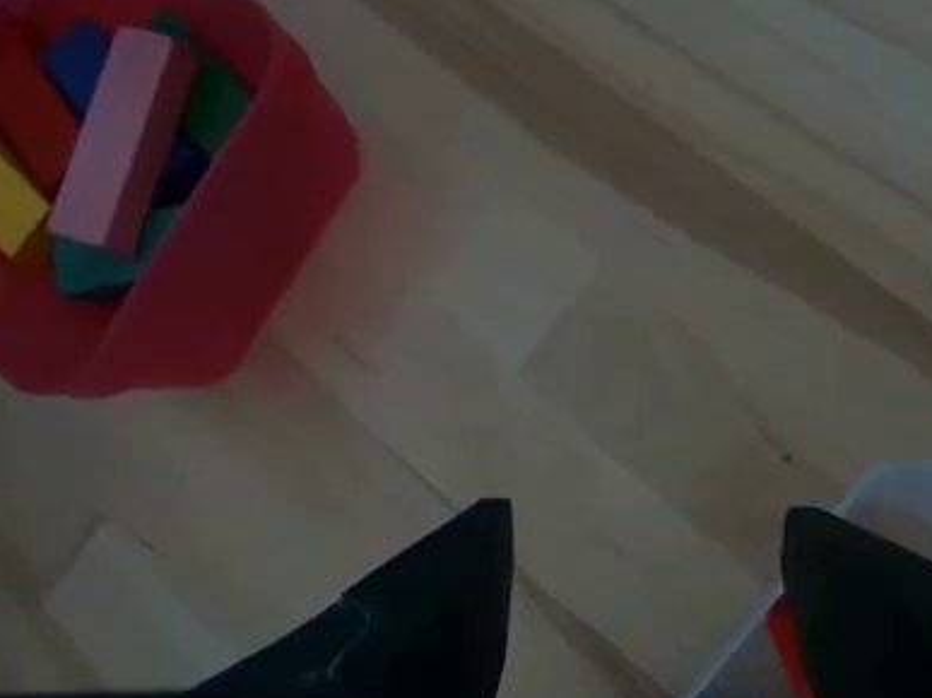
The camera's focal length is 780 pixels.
(1) What horizontal direction, left or right, takes the green block near 220,95 to the long red block near 22,104 in this picture?
Solution: Left
(2) Say the long pink block near 128,128 slides left. Does it end up farther from the gripper? Return a boolean.
Solution: True
(3) For the green block near 220,95 to end up at the blue block near 75,56, does it shift right or left?
Solution: Left
